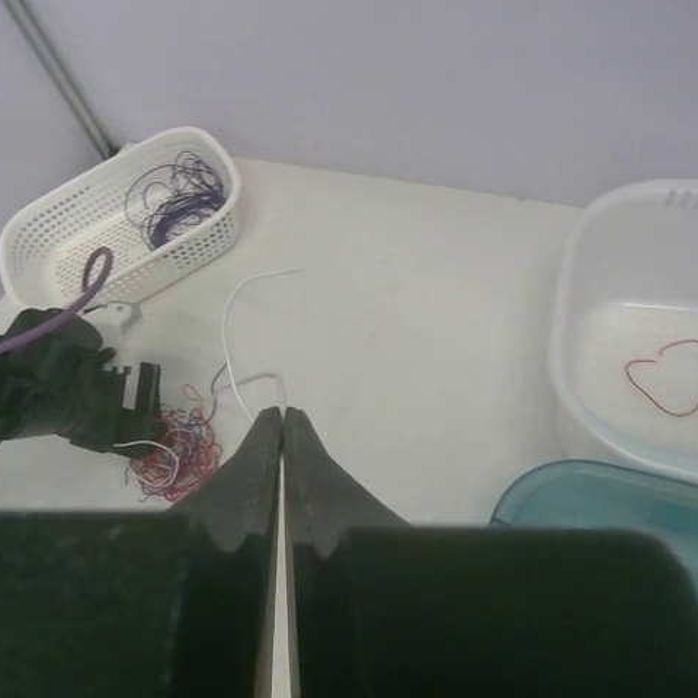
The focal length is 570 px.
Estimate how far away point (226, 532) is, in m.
0.071
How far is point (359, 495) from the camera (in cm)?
8.9
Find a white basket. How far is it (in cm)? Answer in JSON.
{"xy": [47, 240], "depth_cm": 90.8}
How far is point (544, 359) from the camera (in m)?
0.637
